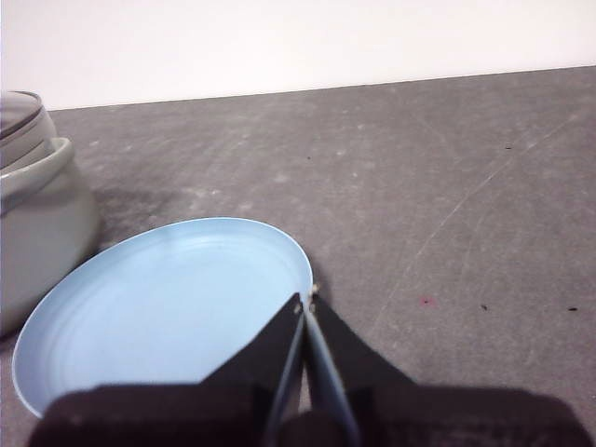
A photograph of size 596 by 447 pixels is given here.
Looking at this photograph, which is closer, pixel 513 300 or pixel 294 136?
pixel 513 300

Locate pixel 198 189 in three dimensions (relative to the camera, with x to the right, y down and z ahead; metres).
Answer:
(-0.122, -0.038, 0.481)

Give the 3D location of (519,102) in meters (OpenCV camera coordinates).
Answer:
(0.283, -0.159, 0.560)

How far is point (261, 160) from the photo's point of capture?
522 mm

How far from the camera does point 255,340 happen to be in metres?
0.096

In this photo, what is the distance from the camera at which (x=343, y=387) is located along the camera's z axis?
7.8 cm

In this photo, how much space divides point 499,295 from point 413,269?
61mm

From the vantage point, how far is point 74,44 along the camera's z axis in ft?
2.581

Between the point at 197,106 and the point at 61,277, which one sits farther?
the point at 197,106

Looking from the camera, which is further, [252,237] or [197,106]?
[197,106]

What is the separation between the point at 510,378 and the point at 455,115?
40.0 cm

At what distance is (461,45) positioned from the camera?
664mm

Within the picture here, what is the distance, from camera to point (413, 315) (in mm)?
281

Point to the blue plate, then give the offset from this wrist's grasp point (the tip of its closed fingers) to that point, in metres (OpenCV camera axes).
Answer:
(159,308), offset (-0.109, 0.039, 0.182)

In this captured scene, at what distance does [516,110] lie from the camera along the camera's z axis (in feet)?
1.771

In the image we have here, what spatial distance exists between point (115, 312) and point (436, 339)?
0.231 m

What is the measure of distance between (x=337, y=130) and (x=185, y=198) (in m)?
0.227

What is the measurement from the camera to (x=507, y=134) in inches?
19.09
